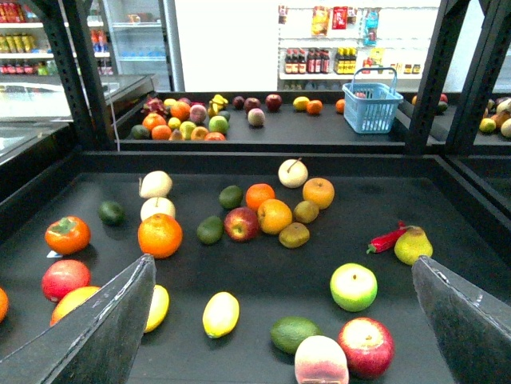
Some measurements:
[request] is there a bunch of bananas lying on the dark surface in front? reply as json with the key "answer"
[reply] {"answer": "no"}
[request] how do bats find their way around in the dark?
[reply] most bats use echolocation, making high-pitched sounds and listening for the echoes.
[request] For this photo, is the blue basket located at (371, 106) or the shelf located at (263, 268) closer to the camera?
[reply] the shelf
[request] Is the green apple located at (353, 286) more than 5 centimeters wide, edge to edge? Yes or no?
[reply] yes
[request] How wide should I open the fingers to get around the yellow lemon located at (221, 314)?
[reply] ~6.0 centimeters
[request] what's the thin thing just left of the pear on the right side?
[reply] a red chili pepper
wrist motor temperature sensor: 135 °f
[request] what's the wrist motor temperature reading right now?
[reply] 135 °f
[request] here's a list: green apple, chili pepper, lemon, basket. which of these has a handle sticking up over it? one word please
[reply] basket
